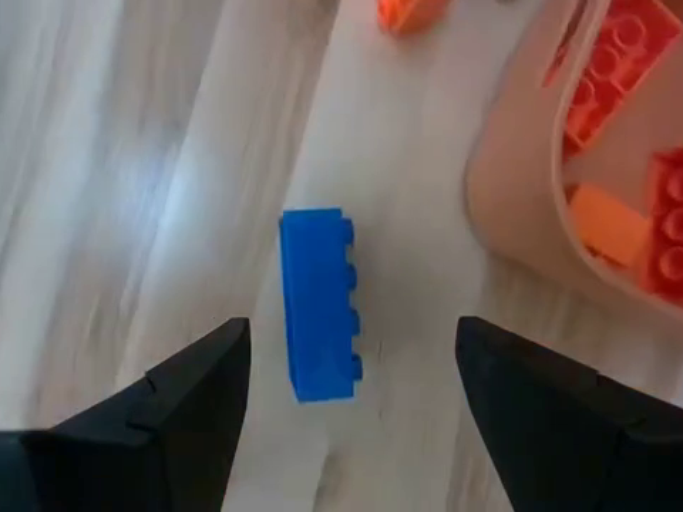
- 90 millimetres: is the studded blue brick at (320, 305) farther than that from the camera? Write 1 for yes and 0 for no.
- 1
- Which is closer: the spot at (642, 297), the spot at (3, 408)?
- the spot at (642, 297)
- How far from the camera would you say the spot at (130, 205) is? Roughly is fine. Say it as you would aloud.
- one hundred seventy-two millimetres
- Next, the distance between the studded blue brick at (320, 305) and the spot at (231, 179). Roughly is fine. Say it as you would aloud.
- sixty-four millimetres
